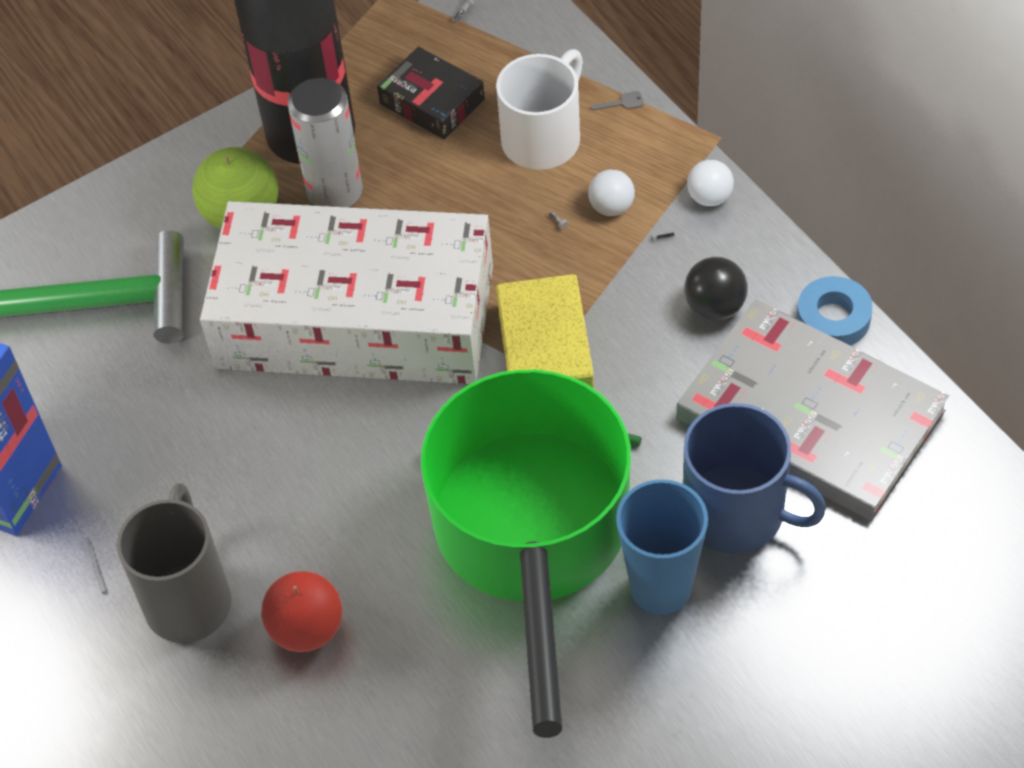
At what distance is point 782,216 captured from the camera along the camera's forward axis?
1.91 meters

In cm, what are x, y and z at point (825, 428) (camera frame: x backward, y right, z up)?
(-175.0, 26.6, -3.8)

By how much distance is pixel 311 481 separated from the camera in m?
1.77

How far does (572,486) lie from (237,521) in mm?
287

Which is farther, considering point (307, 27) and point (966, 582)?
point (307, 27)

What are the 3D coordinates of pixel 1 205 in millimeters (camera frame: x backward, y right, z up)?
(-2797, -692, 242)

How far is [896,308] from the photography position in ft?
7.79

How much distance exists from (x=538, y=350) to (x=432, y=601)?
245mm

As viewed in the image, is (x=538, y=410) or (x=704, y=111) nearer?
(x=538, y=410)

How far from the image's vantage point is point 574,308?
182.1cm

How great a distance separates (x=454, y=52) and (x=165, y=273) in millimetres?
385

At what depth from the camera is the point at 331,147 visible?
1863 mm

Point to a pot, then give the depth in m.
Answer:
[523,490], 1.754 m

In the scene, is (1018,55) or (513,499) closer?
(513,499)

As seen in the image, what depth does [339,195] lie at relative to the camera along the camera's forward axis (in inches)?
75.55

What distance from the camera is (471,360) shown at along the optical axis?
5.878ft

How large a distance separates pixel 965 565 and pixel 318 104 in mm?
690

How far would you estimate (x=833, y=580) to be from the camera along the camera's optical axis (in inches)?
66.73
